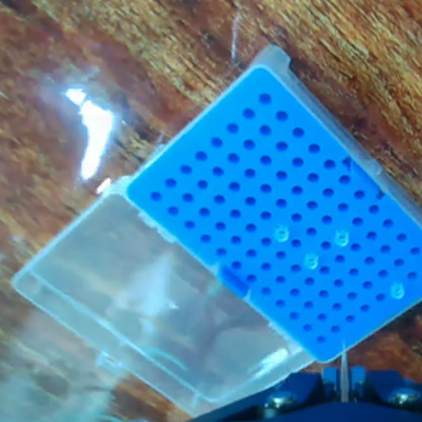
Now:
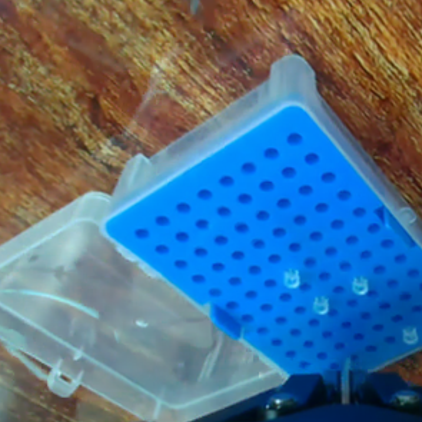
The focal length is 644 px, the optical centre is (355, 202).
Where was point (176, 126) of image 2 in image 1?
[188, 118]
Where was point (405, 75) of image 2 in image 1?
[366, 54]
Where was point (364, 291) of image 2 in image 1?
[346, 243]
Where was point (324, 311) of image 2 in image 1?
[314, 265]
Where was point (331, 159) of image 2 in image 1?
[297, 115]
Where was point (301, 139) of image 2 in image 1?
[270, 98]
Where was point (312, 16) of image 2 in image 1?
[282, 11]
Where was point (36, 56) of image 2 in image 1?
[79, 67]
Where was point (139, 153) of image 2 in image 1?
[161, 144]
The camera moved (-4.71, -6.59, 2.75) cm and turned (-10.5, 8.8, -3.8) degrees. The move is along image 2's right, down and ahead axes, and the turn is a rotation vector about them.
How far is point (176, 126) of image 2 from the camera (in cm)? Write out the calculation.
Match in image 1: (188, 118)
Lens distortion: small
Without the rotation = (188, 118) rotated by (10.5, -8.8, 3.8) degrees = (77, -31)
Disparity in y = -31 − 126 = -157 px
Pixels from centre = -31 − 202 = -233 px
Depth = (focal length × move down − pixels from centre × move ahead) / disparity = (644 × (-6.59) − (-233) × 2.75) / (-157) = (-4243.96 − (-640.75)) / (-157) = -3603.21 / (-157) = 23.0 cm
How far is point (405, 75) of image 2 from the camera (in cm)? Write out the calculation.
Match in image 1: (366, 54)
Lens distortion: small
Without the rotation = (366, 54) rotated by (10.5, -8.8, 3.8) degrees = (279, -81)
Disparity in y = -81 − 75 = -156 px
Pixels from centre = -81 − 202 = -283 px
Depth = (focal length × move down − pixels from centre × move ahead) / disparity = (644 × (-6.59) − (-283) × 2.75) / (-156) = (-4243.96 − (-778.25)) / (-156) = -3465.71 / (-156) = 22.2 cm
